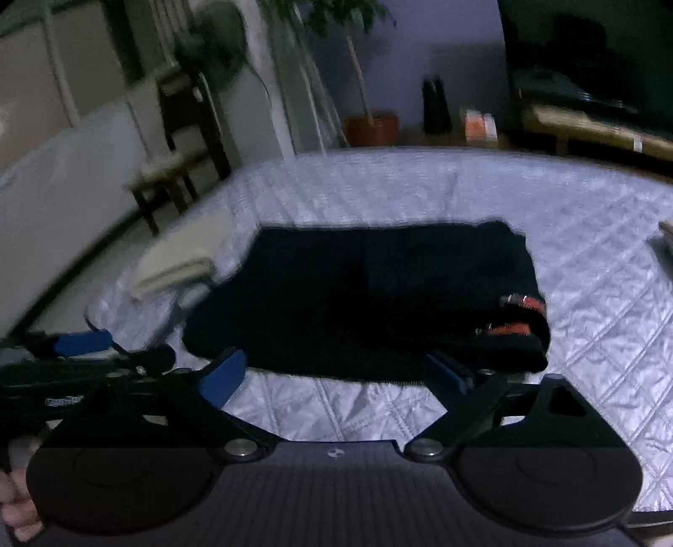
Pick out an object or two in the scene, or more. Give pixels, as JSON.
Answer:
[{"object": "garment", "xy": [358, 294]}]

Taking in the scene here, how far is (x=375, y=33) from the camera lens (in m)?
1.117

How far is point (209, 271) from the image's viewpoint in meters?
0.427

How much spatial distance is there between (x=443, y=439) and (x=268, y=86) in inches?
55.68

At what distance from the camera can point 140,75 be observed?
1.859 meters

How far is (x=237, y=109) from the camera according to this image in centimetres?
123.2

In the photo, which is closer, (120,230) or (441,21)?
(441,21)

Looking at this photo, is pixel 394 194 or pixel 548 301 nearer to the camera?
pixel 548 301

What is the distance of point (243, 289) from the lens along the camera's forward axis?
0.360 meters

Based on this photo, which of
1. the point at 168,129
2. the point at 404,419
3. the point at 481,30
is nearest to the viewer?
the point at 404,419

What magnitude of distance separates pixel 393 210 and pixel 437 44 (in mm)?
1157

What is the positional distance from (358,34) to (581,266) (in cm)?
145.8

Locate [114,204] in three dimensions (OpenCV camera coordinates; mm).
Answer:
(-1739, -624, 1947)

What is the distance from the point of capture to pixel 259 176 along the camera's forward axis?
2.496 ft

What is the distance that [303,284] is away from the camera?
34.5 centimetres

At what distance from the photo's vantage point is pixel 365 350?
0.251 meters

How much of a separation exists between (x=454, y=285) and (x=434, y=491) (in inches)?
8.34

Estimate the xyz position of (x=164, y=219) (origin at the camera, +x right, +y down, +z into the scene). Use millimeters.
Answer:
(-1084, -407, 1730)
